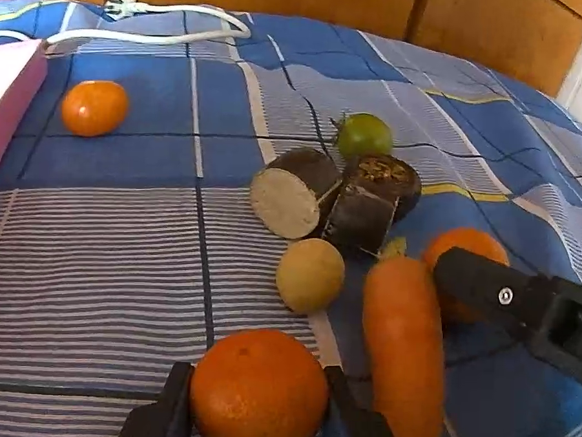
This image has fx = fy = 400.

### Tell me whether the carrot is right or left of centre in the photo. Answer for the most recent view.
Right

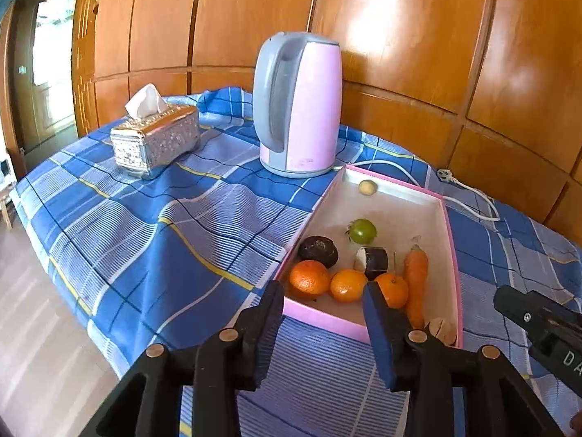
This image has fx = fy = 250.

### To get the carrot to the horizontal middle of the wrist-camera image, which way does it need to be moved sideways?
Left

